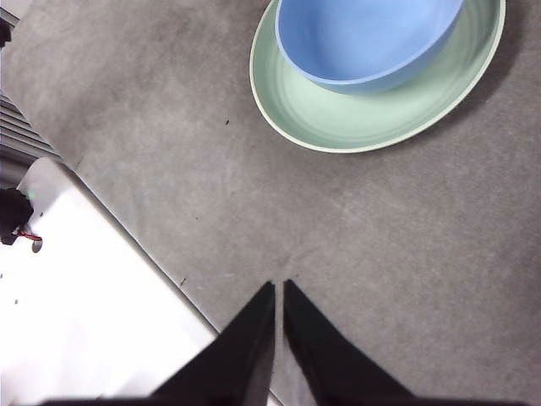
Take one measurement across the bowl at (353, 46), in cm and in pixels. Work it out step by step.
Actual size ≈ 11.7 cm
Edges: (278, 46), (442, 46)
Size in pixels = 442 - 278 = 164 px
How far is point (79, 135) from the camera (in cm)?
47.6
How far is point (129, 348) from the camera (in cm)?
35.9
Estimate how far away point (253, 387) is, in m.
0.080
